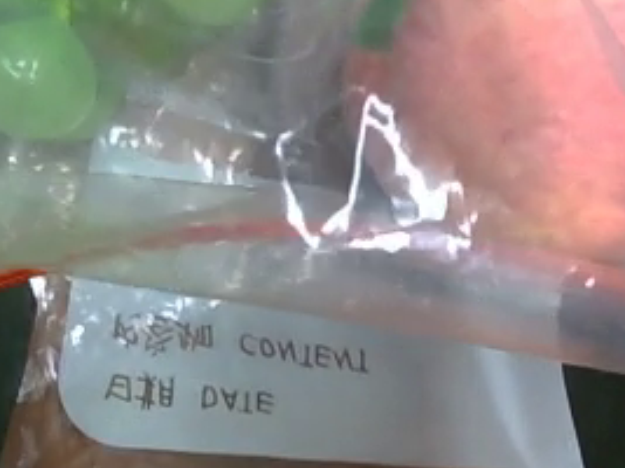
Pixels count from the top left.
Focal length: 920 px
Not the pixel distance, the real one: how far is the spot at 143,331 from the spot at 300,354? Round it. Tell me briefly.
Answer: Roughly 0.03 m.
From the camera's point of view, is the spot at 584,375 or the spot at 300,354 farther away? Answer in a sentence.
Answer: My answer is the spot at 300,354.
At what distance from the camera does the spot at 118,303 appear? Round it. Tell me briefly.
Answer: 0.16 m from the camera.
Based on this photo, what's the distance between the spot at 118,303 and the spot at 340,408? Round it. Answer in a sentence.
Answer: That's roughly 0.05 m.
